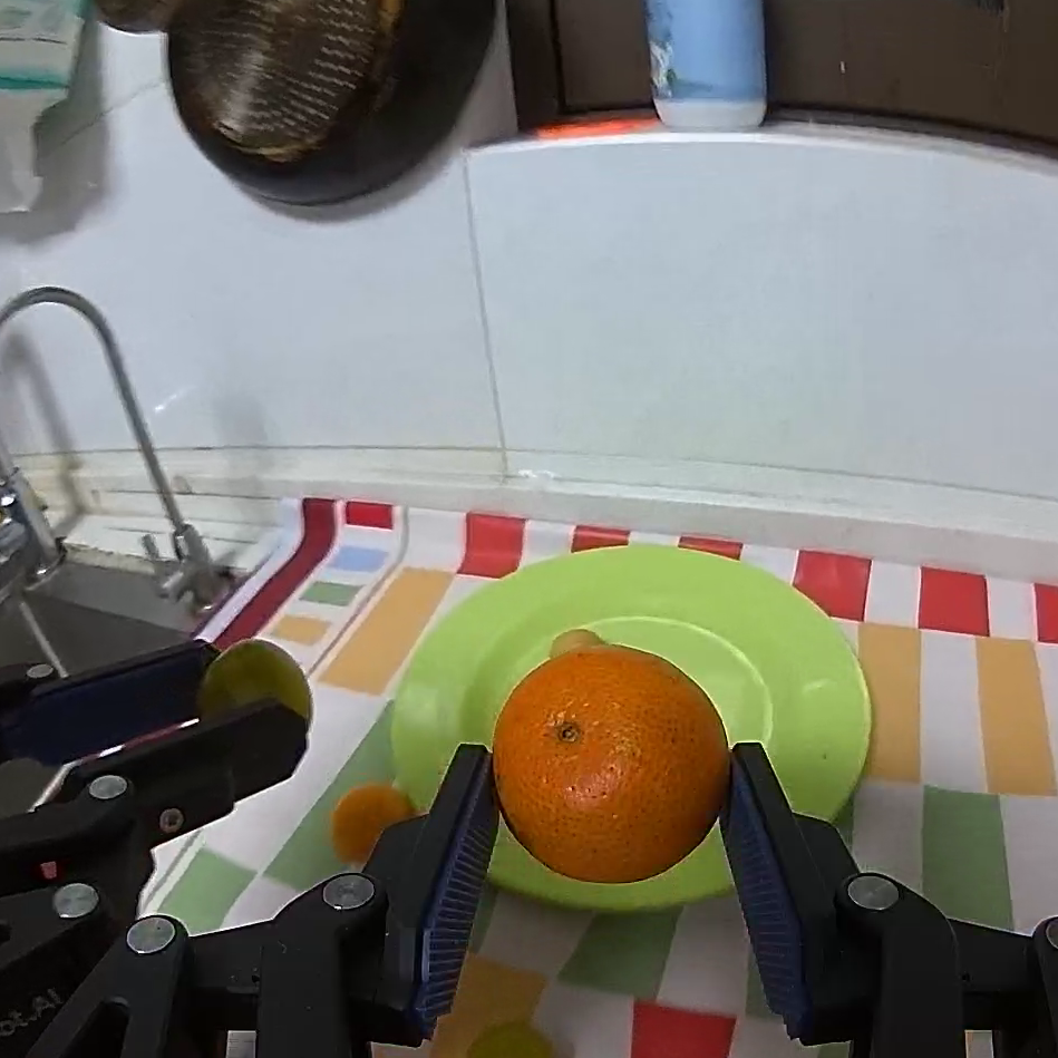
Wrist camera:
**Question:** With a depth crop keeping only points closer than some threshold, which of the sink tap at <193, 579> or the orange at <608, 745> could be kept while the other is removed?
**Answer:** The orange.

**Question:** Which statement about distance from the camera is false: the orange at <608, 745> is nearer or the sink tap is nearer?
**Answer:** The sink tap is nearer.

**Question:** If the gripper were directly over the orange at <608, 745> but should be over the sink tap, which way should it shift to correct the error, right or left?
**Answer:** Left.

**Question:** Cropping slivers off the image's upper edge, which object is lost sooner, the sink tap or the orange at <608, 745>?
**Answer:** The sink tap.

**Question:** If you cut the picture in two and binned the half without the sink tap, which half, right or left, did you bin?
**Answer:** Right.

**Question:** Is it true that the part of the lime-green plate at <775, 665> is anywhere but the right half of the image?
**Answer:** No.

